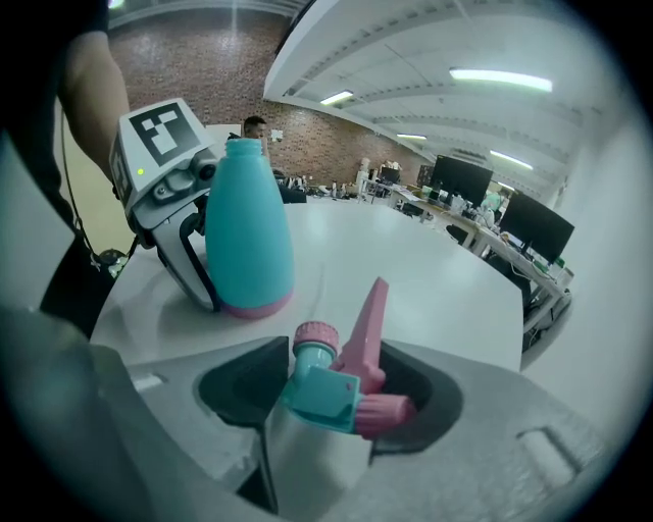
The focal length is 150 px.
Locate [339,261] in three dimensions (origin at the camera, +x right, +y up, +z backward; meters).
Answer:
(0.017, 0.002, -0.232)

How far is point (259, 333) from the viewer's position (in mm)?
119

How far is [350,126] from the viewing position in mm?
3967

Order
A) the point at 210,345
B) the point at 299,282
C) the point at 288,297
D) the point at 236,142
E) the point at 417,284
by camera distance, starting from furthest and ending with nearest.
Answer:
the point at 417,284 > the point at 299,282 > the point at 288,297 > the point at 210,345 > the point at 236,142

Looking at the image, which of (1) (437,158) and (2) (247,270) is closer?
(2) (247,270)

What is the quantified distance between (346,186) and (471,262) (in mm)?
4844

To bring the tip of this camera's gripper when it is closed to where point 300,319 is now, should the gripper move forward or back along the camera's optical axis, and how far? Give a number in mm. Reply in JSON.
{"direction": "forward", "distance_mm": 32}

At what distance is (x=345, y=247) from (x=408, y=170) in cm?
809.9

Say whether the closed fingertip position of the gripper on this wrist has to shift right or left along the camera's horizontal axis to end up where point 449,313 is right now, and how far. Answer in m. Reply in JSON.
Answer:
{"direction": "right", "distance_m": 0.171}

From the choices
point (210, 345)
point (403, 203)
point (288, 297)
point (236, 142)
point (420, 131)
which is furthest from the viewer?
point (420, 131)

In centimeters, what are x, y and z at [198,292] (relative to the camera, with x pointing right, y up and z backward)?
(-10.8, -2.5, -10.5)

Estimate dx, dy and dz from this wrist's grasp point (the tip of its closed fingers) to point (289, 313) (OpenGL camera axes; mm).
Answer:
(-31, 4, -36)

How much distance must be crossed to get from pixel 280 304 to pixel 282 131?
15.986ft

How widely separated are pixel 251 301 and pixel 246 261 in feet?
0.120

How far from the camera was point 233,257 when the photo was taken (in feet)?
0.335

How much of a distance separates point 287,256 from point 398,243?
0.929 ft

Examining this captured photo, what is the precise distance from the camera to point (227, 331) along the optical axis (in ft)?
0.372

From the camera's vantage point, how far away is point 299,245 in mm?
255

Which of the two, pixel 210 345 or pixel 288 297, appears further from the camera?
pixel 288 297

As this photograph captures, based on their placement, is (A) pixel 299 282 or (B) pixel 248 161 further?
(A) pixel 299 282

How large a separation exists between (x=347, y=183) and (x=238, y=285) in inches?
229.44

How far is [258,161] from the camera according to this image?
0.092 m

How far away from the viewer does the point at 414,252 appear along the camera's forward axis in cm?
31.0

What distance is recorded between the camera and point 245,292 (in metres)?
0.115

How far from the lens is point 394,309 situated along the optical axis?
168 mm

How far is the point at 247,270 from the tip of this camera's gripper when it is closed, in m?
0.072

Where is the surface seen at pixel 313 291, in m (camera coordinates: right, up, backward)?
(-0.017, -0.033, -0.174)
